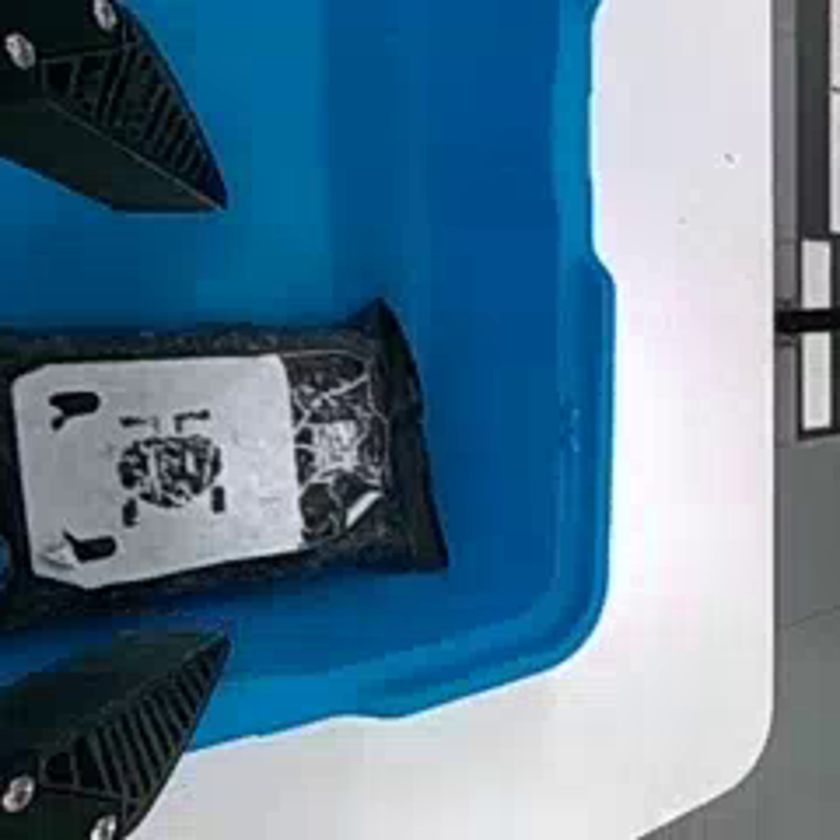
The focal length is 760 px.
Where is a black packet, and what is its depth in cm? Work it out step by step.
Position in the image: (187, 463)
Opposite edges: (145, 333), (186, 592)
Apparent span = sqrt((186 - 145)**2 + (592 - 333)**2) = 262 px
Actual span ~ 7.0 cm
Depth = focal length * actual span / apparent span = 760 * 7.0 / 262 = 20.3 cm
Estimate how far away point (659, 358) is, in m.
0.346
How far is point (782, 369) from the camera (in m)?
1.582
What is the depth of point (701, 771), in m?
0.376
